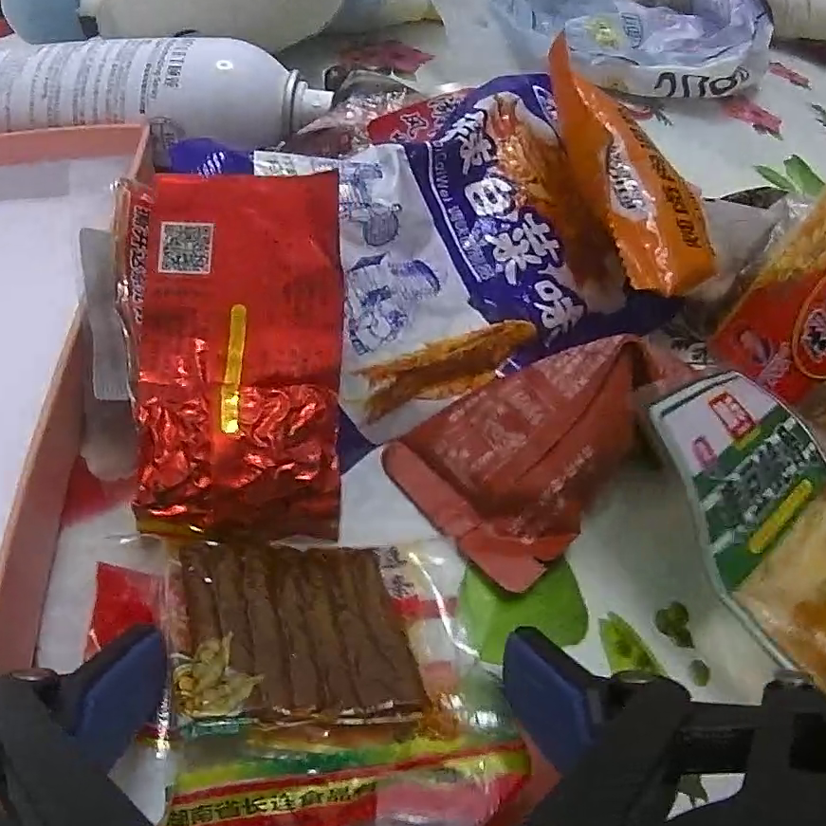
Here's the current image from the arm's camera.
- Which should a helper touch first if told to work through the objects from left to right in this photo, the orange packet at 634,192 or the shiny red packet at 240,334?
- The shiny red packet.
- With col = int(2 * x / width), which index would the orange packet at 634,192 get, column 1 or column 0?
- Column 1.
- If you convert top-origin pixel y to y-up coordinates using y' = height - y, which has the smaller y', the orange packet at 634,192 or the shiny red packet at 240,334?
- The shiny red packet.
